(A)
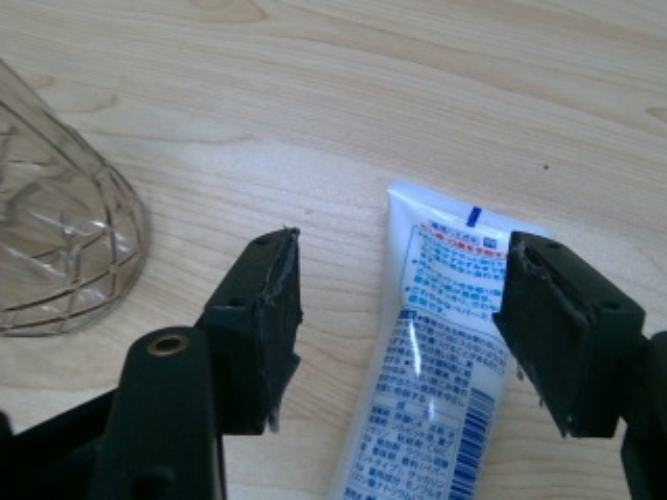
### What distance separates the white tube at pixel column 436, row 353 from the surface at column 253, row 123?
Estimated: 12.3cm.

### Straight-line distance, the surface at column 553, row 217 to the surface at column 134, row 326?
16.2cm

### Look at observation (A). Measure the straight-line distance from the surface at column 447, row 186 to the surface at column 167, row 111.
Approximately 12.3cm.

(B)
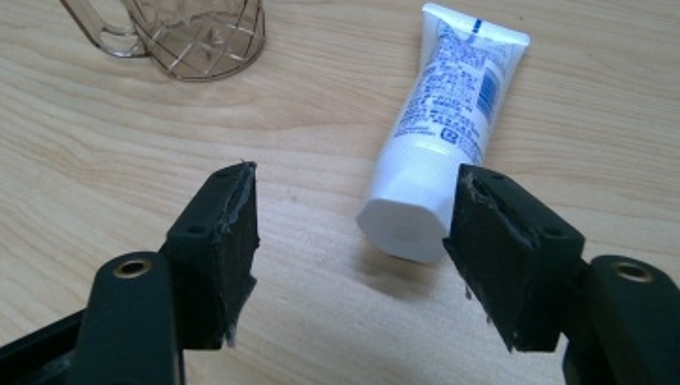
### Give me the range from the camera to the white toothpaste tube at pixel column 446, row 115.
The camera is 15.5cm from the white toothpaste tube at pixel column 446, row 115.

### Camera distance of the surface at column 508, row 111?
Roughly 20.8cm.

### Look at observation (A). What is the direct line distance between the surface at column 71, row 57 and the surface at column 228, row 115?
Around 8.3cm, point to point.

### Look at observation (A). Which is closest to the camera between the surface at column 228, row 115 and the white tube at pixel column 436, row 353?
The white tube at pixel column 436, row 353, I think.

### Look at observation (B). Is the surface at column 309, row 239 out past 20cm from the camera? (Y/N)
N

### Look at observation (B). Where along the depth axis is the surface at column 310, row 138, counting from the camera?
Roughly 20.1cm from the viewpoint.

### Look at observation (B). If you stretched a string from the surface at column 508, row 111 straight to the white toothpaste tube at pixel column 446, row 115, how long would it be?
I'd say 7.0cm.

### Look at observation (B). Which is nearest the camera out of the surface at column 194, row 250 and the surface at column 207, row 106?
The surface at column 194, row 250 is nearer the lens.

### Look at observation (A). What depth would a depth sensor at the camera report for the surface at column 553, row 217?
It's about 16.7cm away.

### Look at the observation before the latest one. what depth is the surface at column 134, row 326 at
Estimated at 17.2cm.

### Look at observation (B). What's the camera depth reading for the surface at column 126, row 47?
Around 22.8cm.

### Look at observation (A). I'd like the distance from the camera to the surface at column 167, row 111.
It's roughly 20.0cm from the lens.

